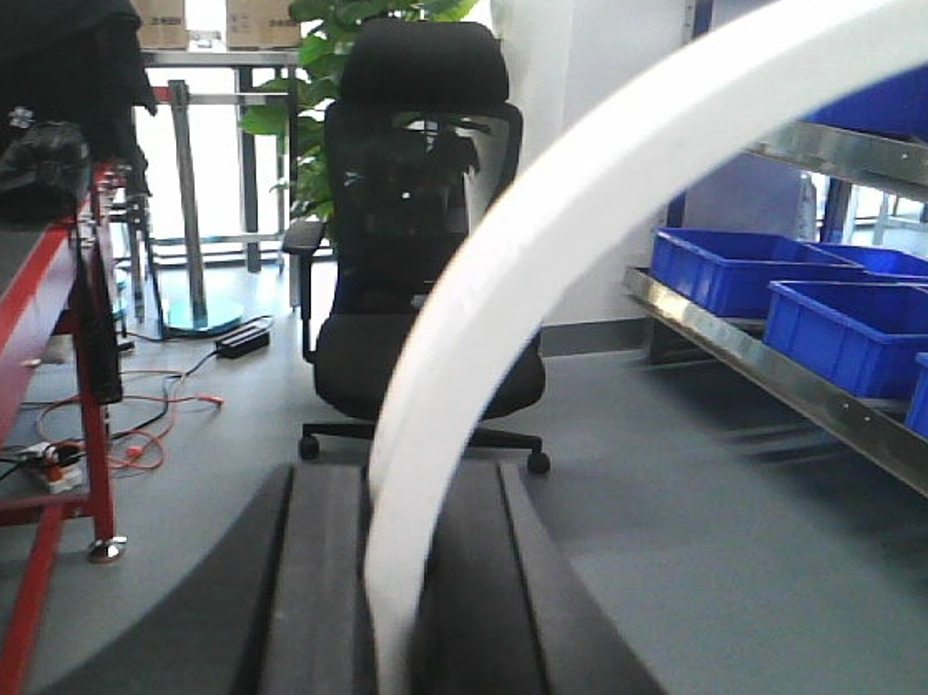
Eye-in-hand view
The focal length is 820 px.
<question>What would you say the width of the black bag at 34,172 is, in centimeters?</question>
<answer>About 13.9cm, judging by the image.</answer>
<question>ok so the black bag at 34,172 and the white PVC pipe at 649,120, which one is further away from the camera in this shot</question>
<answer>The farther one is the black bag.</answer>
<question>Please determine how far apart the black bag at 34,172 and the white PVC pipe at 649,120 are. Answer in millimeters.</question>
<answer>Around 1430mm.</answer>
